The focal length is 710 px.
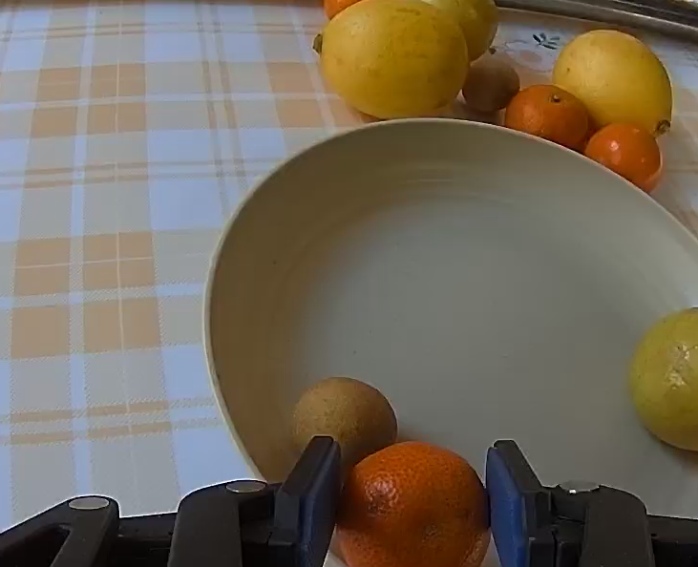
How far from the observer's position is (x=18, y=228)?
23.6 cm

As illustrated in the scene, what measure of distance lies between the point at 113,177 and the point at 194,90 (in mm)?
64

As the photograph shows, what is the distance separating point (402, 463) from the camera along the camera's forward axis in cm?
14.2

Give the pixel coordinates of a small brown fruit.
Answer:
(344, 419)

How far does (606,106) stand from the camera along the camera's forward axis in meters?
0.30

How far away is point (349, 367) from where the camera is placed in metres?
0.22

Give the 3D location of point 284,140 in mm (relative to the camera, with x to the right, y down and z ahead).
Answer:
(-27, -58, 290)

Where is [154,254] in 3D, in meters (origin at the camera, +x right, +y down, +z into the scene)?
(-0.067, -0.010, 0.240)

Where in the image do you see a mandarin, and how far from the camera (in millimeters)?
(413,519), 137 millimeters

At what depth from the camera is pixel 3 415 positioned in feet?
0.63

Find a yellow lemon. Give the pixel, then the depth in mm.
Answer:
[695,390], 203 mm

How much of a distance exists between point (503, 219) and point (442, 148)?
1.44 inches

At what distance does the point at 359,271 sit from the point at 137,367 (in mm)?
82

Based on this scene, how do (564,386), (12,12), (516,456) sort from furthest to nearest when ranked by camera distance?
1. (12,12)
2. (564,386)
3. (516,456)

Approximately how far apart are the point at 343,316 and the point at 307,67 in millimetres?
147

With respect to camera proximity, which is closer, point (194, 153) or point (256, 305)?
point (256, 305)

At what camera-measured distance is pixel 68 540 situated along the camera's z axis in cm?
8.7

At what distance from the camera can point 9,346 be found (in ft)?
0.68

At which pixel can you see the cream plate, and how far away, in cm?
[270, 252], 22.7 cm

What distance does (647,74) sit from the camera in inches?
11.86

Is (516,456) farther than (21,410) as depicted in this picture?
No
